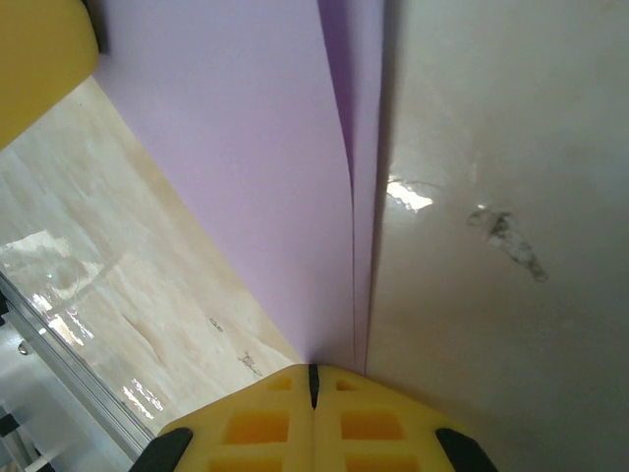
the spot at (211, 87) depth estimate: 0.07 m
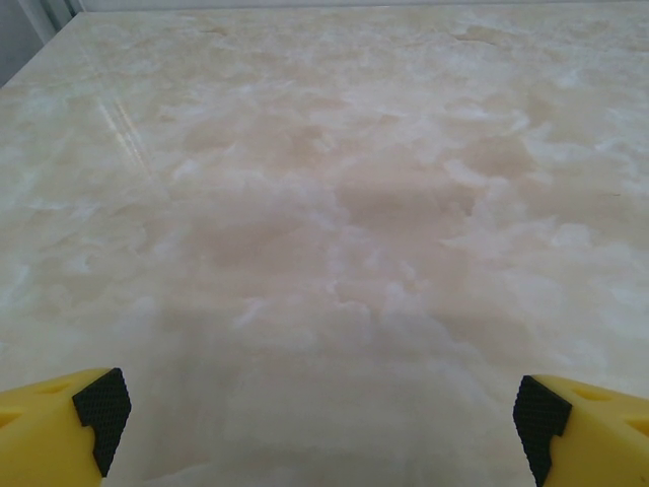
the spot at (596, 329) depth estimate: 0.16 m
